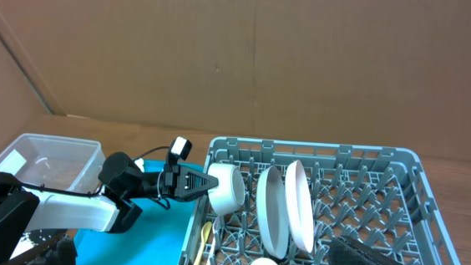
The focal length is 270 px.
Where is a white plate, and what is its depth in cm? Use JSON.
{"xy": [275, 189], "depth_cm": 57.9}
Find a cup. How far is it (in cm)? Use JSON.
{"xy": [226, 195], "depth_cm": 55.3}
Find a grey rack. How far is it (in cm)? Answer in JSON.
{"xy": [373, 201], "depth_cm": 64.4}
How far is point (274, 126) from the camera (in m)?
0.814
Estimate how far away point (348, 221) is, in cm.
62.8
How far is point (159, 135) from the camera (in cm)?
93.8
